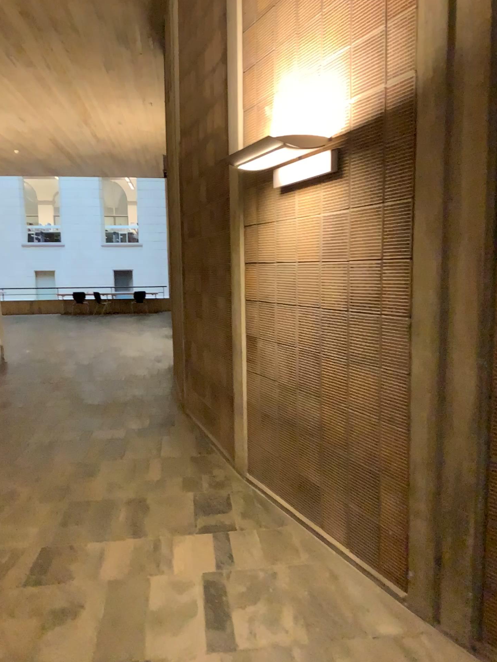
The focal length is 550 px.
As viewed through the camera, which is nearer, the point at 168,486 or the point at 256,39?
the point at 256,39

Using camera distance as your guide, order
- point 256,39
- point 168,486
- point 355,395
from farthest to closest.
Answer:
point 168,486, point 256,39, point 355,395

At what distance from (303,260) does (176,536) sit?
173 centimetres

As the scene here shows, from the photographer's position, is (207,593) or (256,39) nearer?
(207,593)

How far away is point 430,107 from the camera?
217cm

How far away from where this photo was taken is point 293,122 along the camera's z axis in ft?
10.2

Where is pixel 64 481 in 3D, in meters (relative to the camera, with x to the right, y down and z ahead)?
(-1.32, 1.08, 3.98)

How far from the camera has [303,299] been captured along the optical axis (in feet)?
10.4

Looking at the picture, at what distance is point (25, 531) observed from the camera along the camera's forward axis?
3268mm

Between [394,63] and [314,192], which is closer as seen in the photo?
[394,63]

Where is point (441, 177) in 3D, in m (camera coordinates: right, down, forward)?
(0.75, -0.60, 2.15)

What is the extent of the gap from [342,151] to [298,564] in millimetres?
2100

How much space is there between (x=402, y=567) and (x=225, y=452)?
2.18 meters

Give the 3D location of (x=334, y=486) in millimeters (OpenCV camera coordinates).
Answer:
(465, 841, 2990)

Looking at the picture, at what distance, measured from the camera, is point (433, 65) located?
7.03 feet

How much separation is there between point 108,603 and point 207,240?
2.87 metres

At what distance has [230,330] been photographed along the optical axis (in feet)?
13.9

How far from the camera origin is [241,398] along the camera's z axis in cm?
409

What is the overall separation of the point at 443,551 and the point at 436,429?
501 mm

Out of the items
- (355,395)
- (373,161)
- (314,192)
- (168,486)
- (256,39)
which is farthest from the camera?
(168,486)

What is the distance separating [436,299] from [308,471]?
4.74ft

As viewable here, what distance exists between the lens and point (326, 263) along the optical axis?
9.57 ft

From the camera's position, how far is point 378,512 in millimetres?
2656
